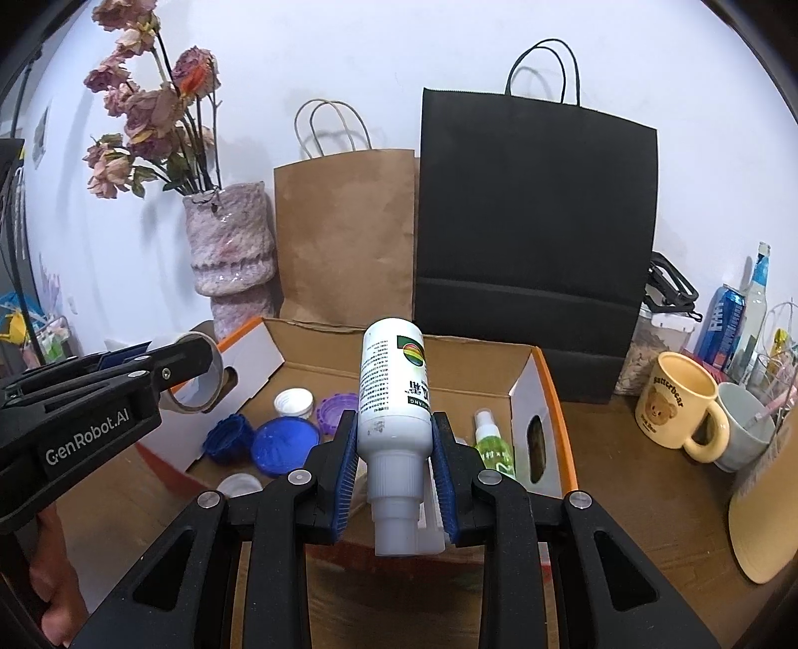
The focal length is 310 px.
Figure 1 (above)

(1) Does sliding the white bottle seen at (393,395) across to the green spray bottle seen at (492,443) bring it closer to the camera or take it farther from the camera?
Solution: farther
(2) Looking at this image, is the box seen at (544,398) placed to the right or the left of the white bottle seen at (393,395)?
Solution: right
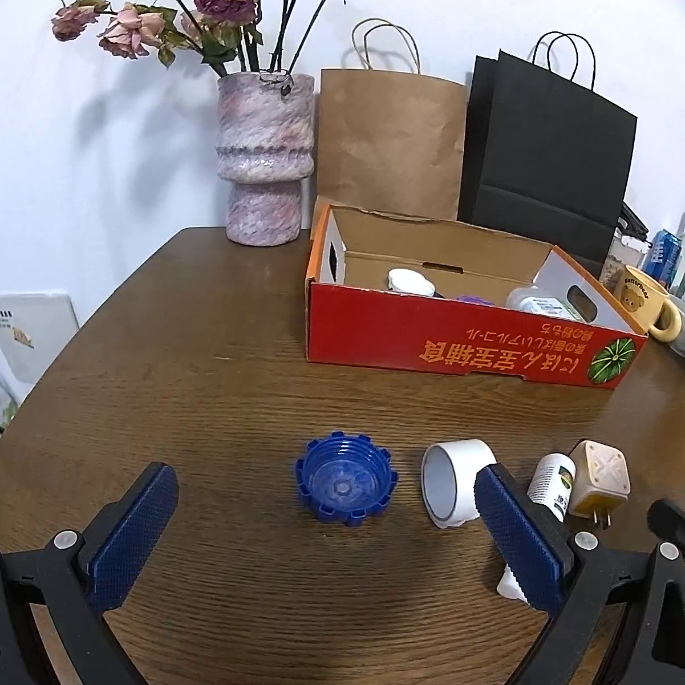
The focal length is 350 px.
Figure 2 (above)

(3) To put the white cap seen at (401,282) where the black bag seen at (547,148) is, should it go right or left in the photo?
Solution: right
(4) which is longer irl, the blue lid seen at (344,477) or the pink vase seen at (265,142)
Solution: the pink vase
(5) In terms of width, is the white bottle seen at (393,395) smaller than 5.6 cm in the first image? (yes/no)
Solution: yes
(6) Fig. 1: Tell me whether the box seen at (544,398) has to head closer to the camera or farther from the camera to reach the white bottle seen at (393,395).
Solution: closer
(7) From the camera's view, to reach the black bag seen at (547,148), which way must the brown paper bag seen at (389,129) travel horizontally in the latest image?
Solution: right
